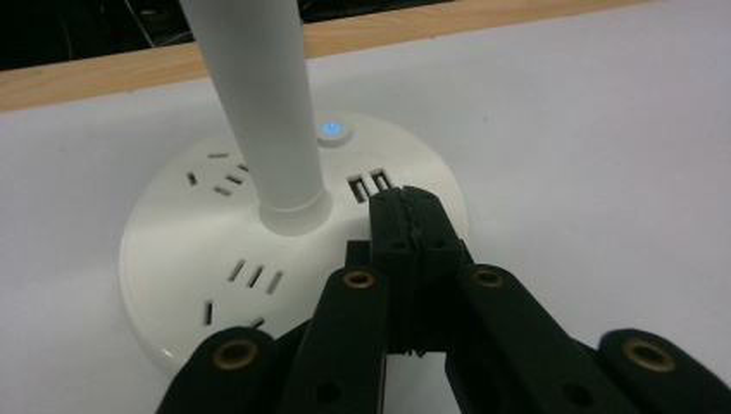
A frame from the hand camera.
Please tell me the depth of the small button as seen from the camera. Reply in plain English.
14.9 centimeters, roughly.
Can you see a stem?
Yes
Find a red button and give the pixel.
I don't see any red button in this image.
